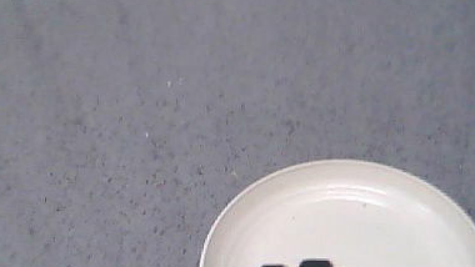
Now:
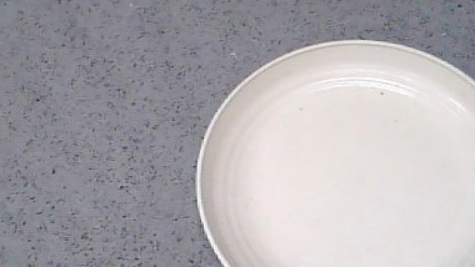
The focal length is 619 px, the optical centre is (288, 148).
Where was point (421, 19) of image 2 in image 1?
[397, 147]
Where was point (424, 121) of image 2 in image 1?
[402, 227]
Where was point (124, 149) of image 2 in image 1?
[133, 250]
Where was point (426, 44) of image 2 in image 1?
[402, 167]
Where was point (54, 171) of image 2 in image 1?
out of view
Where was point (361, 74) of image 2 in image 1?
[346, 188]
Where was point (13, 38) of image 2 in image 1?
[40, 159]
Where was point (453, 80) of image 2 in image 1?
[425, 192]
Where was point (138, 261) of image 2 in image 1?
out of view
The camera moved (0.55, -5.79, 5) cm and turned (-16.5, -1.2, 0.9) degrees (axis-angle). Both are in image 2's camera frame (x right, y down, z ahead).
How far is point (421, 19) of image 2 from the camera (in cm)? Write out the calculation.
Same point in image 1: (397, 147)
Lens distortion: small
Corrected for the turn = (397, 147) rotated by (16.5, 1.2, -0.9) degrees = (414, -39)
Disparity in y = -39 - 19 = -58 px
Pixels from centre = -39 - 148 = -187 px
Depth = (focal length * move down - pixels from centre * move ahead) / disparity = (619 * (-5.79) - (-187) * 5) / (-58) = (-3584.01 - (-935)) / (-58) = -2649.01 / (-58) = 45.7 cm
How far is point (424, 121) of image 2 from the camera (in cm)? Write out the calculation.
Same point in image 1: (402, 227)
Lens distortion: small
Corrected for the turn = (402, 227) rotated by (16.5, 1.2, -0.9) degrees = (416, 45)
Disparity in y = 45 - 121 = -76 px
Pixels from centre = 45 - 148 = -103 px
Depth = (focal length * move down - pixels from centre * move ahead) / disparity = (619 * (-5.79) - (-103) * 5) / (-76) = (-3584.01 - (-515)) / (-76) = -3069.01 / (-76) = 40.4 cm
